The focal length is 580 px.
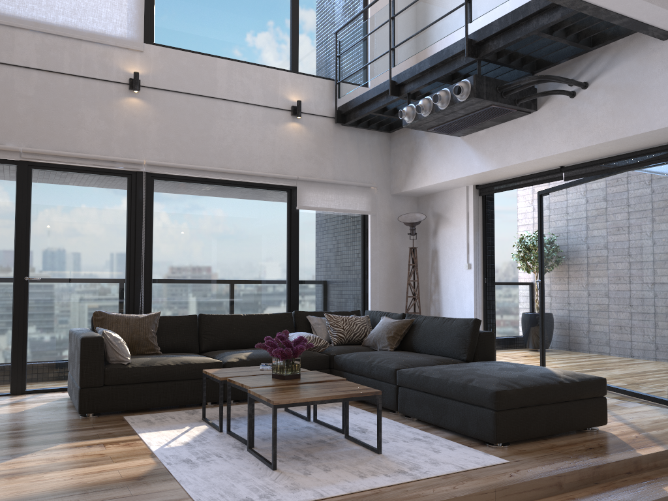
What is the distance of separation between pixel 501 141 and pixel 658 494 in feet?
11.0

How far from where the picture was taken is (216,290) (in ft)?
19.5

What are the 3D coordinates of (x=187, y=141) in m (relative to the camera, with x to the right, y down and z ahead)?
(-1.46, -1.18, 5.78)

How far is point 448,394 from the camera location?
12.1ft

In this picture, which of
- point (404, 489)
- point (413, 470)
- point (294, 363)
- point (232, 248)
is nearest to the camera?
point (404, 489)

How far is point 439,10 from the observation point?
5045 mm

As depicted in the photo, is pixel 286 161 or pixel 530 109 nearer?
pixel 530 109

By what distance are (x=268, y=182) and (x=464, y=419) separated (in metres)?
3.52

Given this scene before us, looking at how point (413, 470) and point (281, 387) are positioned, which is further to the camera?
point (281, 387)

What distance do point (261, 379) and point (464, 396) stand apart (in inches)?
49.8

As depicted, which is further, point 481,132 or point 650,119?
point 481,132

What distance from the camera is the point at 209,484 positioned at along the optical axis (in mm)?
2726

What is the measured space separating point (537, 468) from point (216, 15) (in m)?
5.27

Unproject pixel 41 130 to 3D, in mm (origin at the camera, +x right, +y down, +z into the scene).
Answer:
(-2603, -1144, 5146)

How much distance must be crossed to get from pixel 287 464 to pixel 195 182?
141 inches

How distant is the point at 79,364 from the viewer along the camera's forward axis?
4.13 meters

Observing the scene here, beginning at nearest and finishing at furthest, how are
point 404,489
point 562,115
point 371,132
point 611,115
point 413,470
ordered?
point 404,489
point 413,470
point 611,115
point 562,115
point 371,132

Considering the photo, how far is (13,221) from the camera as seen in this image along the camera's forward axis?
507 cm

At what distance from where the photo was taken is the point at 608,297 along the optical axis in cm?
541

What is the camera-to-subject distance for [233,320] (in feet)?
17.8

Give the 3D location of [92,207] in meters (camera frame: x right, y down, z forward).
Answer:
(-2.25, -0.48, 5.40)

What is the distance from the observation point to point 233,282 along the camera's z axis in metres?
6.04

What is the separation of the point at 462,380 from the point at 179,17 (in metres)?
4.56
